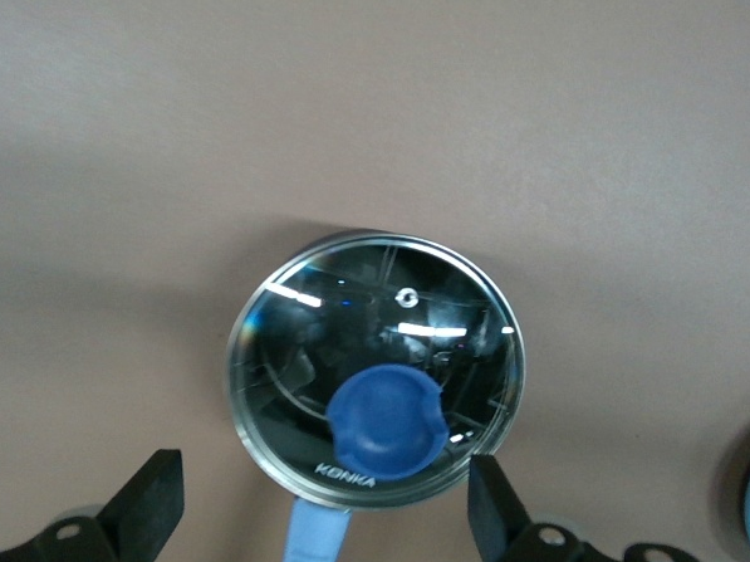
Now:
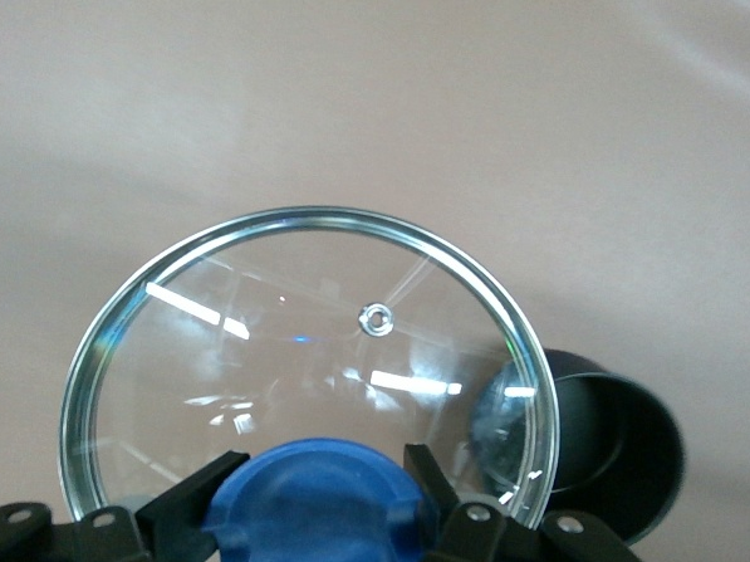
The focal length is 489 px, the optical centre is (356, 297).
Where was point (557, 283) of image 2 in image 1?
[358, 130]
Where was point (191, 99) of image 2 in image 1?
out of view
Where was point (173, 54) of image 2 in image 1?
out of view
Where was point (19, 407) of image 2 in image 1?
out of view
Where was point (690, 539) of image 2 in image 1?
[572, 459]
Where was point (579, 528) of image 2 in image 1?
on the gripper
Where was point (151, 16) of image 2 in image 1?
out of view
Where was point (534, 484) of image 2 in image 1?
moved
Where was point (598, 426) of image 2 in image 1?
hidden
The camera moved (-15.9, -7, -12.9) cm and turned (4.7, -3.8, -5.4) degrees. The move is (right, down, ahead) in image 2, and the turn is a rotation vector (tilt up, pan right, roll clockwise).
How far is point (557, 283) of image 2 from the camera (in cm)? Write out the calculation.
Match in image 1: (358, 130)
Lens distortion: small
Without the rotation = (358, 130) rotated by (-4.7, 3.8, 5.4) degrees = (404, 176)
Disparity in x = 404 - 557 = -153 px
Pixels from centre = 404 - 356 = 48 px
Depth = (focal length × move right - pixels from centre × move ahead) / disparity = (489 × (-15.9) - 48 × (-12.9)) / (-153) = (-7775.1 - (-619.2)) / (-153) = -7155.9 / (-153) = 46.8 cm
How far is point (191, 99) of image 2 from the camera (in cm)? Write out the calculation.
Match in image 1: out of view, so can't triangulate
Estimated depth ≈ 44.2 cm
